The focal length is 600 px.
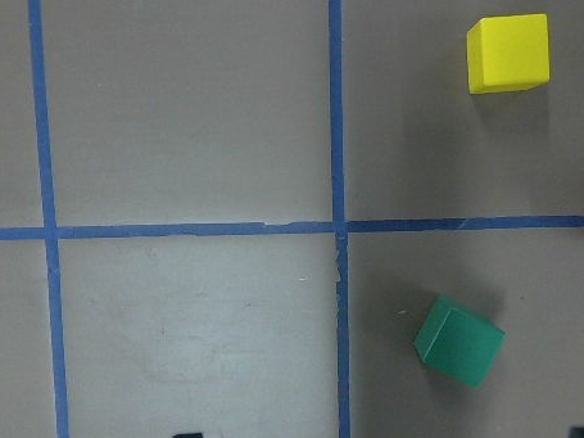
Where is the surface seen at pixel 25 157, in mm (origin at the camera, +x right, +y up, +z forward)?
(-216, 50, 502)

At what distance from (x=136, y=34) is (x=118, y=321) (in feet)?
0.775

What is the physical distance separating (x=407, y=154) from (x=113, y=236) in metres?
0.252

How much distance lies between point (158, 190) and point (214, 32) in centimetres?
13.6

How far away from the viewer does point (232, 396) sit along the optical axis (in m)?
0.512

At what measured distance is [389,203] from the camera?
49.2cm

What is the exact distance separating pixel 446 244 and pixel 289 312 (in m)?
0.144

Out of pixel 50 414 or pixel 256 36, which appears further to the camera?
pixel 50 414

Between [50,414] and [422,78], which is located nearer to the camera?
[422,78]

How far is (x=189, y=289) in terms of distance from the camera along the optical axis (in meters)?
0.505

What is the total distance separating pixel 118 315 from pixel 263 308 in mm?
121

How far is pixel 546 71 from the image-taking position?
0.430 m

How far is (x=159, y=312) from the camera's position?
50.8cm

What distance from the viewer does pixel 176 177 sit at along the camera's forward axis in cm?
49.8

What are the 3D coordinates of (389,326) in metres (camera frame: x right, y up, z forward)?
(0.083, -0.092, 0.500)

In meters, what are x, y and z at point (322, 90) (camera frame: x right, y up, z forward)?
(0.025, 0.105, 0.487)

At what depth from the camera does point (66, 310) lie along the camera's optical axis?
1.679 ft

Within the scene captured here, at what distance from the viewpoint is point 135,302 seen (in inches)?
20.02

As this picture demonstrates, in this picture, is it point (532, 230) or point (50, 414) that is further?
point (50, 414)

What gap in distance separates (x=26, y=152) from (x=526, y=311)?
436 millimetres

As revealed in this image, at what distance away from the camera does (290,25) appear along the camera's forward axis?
0.484 meters
